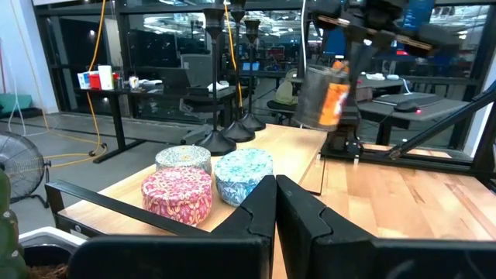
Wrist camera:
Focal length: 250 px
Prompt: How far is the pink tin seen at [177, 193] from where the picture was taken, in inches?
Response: Estimated at 8.3 in.

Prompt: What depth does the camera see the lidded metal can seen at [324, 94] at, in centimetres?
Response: The lidded metal can seen at [324, 94] sits about 40.9 cm away.

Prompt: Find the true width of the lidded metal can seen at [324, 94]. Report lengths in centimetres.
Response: It measures about 7.7 cm.

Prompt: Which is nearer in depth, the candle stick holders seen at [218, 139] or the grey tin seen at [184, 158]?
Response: I'd say the grey tin.

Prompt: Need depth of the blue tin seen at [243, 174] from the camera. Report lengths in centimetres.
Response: Around 24.4 cm.

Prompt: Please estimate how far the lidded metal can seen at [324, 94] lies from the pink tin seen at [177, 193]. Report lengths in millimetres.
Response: Somewhere around 294 mm.

